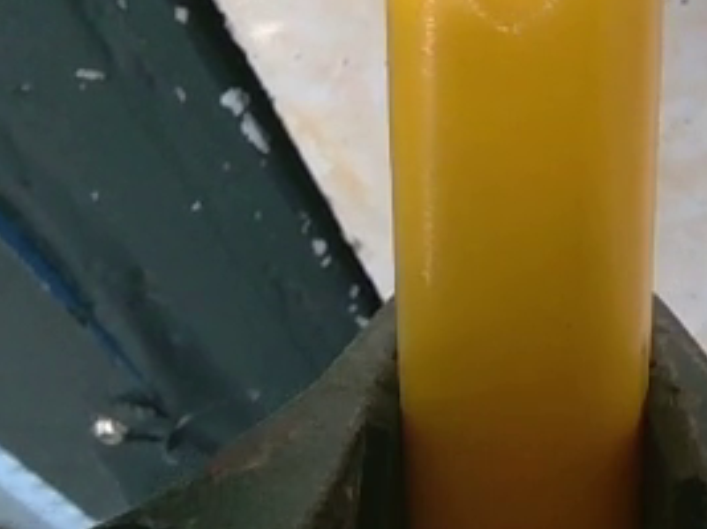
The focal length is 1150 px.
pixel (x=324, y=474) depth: 9.0 centimetres.
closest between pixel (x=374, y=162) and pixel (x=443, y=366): Pixel (x=443, y=366).
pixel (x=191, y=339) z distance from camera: 28.5 centimetres.
